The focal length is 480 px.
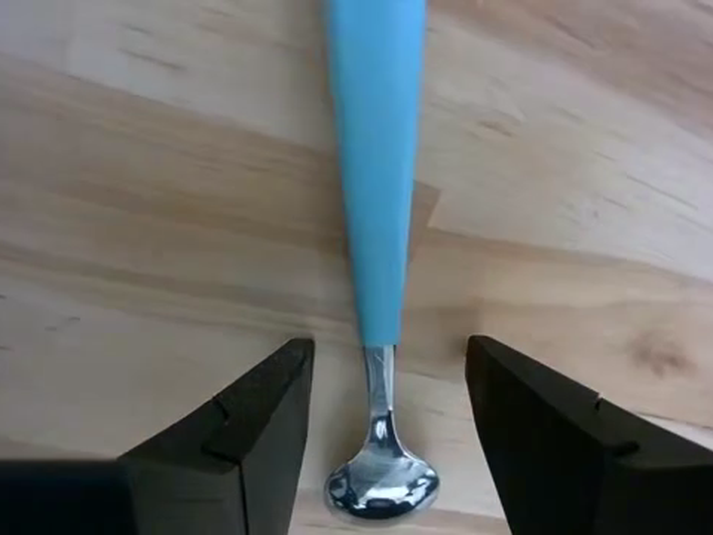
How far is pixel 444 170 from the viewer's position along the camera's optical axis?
89 mm

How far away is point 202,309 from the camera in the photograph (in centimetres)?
9.8

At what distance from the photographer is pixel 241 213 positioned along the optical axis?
0.09 metres

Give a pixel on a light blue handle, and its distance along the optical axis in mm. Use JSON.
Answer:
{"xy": [376, 149], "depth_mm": 78}

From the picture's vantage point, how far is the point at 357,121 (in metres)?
0.08

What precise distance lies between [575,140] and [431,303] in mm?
41

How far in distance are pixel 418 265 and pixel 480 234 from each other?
1.4 cm

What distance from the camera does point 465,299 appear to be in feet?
0.34

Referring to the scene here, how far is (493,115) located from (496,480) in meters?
0.07

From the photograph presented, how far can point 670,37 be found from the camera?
82 mm

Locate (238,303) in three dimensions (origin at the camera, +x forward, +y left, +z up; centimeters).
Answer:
(9.8, 2.4, -0.7)

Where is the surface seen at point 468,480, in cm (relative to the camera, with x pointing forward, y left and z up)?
(12.8, -3.0, -5.7)

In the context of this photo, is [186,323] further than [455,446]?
No

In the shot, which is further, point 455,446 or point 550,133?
point 455,446

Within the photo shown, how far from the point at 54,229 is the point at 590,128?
100 mm

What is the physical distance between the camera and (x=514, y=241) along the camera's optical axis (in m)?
0.10

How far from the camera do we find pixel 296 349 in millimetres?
97
